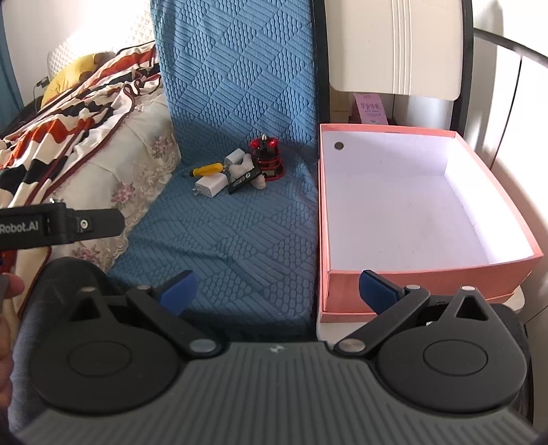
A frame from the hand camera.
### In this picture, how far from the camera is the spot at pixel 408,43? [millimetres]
Somewhere near 369 millimetres.

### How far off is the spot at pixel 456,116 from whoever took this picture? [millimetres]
440 millimetres, roughly.

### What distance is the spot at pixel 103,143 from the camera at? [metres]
It's roughly 0.439 metres from the lens.

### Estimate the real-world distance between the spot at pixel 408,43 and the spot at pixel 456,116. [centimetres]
Looks like 20.1 centimetres.

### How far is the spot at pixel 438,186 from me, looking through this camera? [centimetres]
Estimated at 48.1 centimetres.

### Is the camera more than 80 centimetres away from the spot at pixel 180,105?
No.

